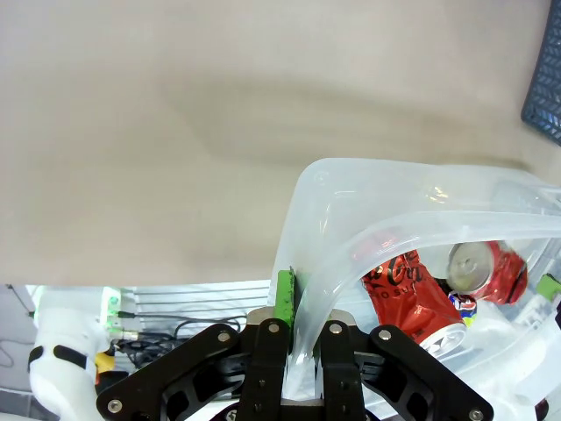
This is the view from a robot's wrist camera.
Operator: How far away from the viewer does the spot at pixel column 70, row 24 sit (centimeters)?
Robot: 19.7 cm
Operator: Measure the straight-line distance from the spot at pixel column 70, row 24 to the spot at pixel column 341, row 386. In centimeters, please.
Robot: 31.7 cm
Operator: Distance of the spot at pixel column 213, row 239 relative to the spot at pixel column 123, row 303 (centimeters)?
Robot: 32.6 cm
Operator: Less than 18 cm between the lens and the spot at pixel column 213, row 239?
Robot: no
Operator: Find the distance between the spot at pixel column 458, row 84 and the camera. In centimeters, please.
Robot: 33.0 cm
Operator: distance camera the spot at pixel column 278, row 189
In centimeters, please.
Robot: 35.4 cm
